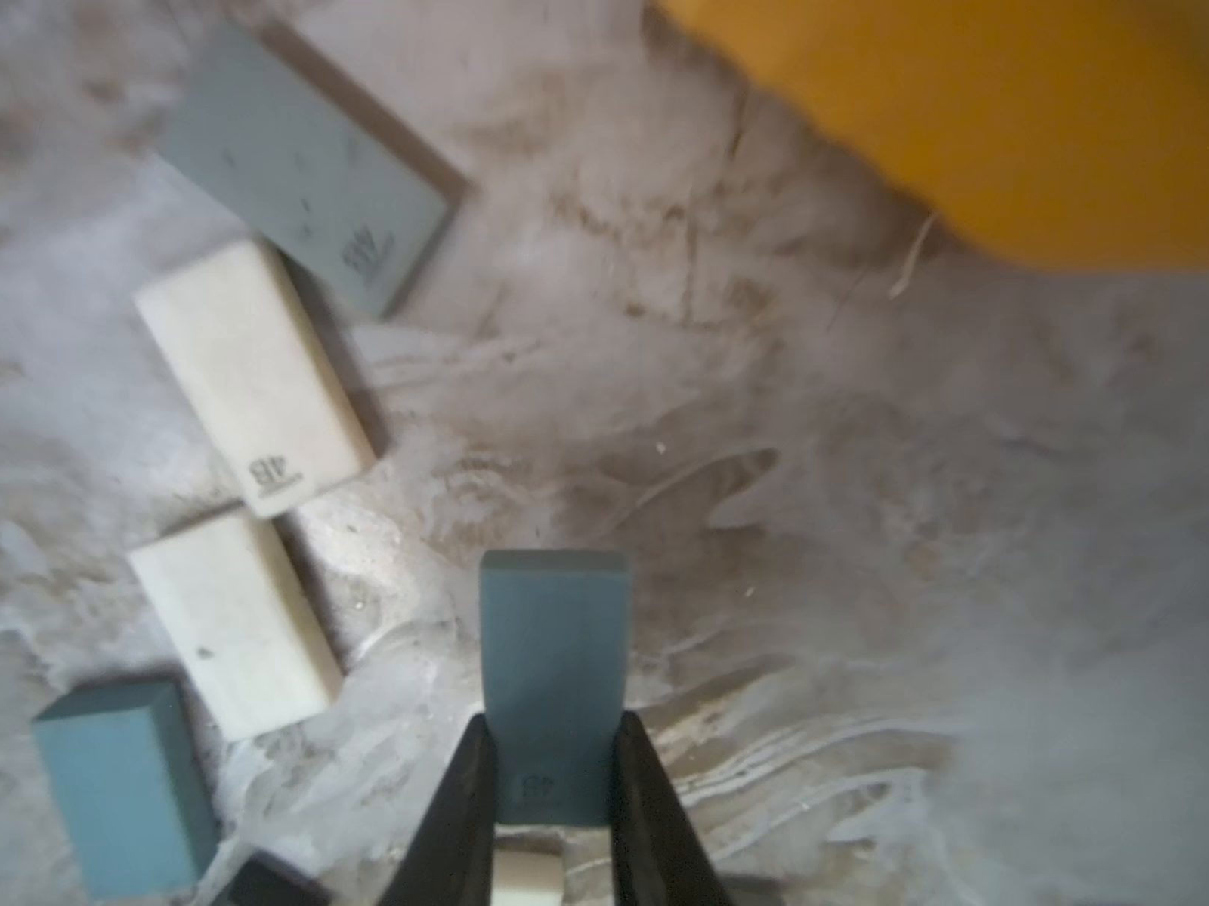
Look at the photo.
**Which side of the blue eraser seen at (114, 741), left or right from the camera's view, is nearer to the blue-grey eraser seen at (552, 596) for a hand to reach in?**
right

**Suppose the blue eraser seen at (114, 741) and the blue-grey eraser seen at (552, 596) trade spots. Would the blue eraser seen at (114, 741) then be the one farther right in the image?**
yes

**Pushing the white eraser seen at (225, 315) from its right side in the image, would it travel toward the middle or the edge of the photo?**
the edge

